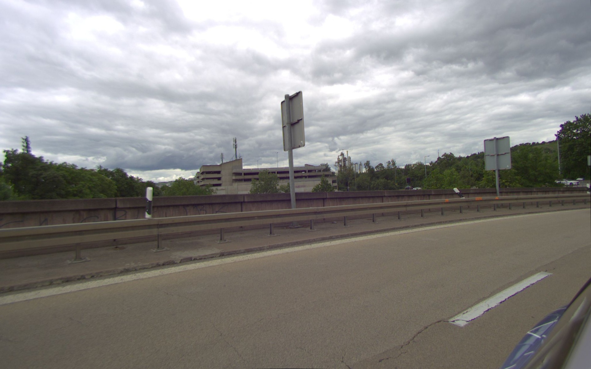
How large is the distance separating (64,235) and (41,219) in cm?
131

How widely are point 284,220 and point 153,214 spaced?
9.88ft

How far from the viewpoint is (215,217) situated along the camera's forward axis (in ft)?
20.9

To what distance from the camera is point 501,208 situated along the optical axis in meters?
14.7

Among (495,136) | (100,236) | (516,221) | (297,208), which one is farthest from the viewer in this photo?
(495,136)

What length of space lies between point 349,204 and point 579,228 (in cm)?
677

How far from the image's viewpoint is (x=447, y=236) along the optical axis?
7.91 metres

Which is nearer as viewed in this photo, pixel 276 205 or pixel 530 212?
pixel 276 205

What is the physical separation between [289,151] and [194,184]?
1479 inches

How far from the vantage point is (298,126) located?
8.78m

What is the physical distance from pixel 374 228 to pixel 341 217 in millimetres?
1777

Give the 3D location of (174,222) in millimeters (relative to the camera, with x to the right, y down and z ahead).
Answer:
(-2255, 776, 5913)

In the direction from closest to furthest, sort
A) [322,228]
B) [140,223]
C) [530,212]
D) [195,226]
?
[140,223] < [195,226] < [322,228] < [530,212]

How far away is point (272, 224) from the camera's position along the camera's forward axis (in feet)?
28.9

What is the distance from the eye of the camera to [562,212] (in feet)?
43.8

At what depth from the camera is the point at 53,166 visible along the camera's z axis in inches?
1970

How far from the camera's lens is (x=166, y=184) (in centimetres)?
5838

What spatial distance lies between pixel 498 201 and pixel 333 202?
27.3ft

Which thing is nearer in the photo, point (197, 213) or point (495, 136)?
point (197, 213)

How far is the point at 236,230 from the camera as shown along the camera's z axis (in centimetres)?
811

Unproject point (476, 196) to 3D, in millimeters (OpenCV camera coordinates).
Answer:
(7710, 636, 12725)

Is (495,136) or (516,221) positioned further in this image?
(495,136)

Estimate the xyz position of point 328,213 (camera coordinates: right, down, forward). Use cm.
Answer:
(101, 85, 833)
